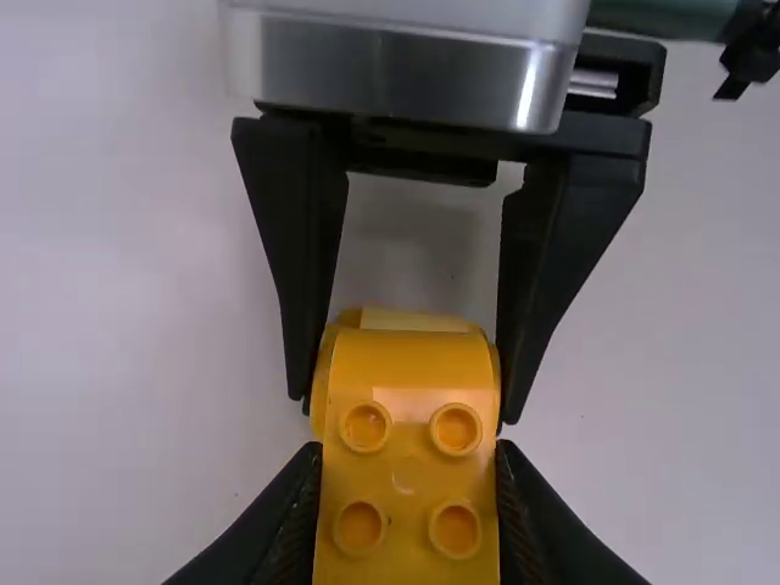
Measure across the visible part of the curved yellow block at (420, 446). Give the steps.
Physical size ≈ 3.3 cm
Endpoints: (322, 446), (495, 446)
Size in the image = 495 - 322 = 173 px
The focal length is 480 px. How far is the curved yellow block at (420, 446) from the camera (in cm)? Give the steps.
Depth = focal length · physical size / size in the image = 480 · 3.3 / 173 = 9.2 cm
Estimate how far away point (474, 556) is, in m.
0.084
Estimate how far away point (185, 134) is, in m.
0.204
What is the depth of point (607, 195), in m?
0.109
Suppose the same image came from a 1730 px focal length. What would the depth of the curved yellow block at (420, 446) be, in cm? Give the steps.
Depth = focal length · physical size / size in the image = 1730 · 3.3 / 173 = 33.0 cm
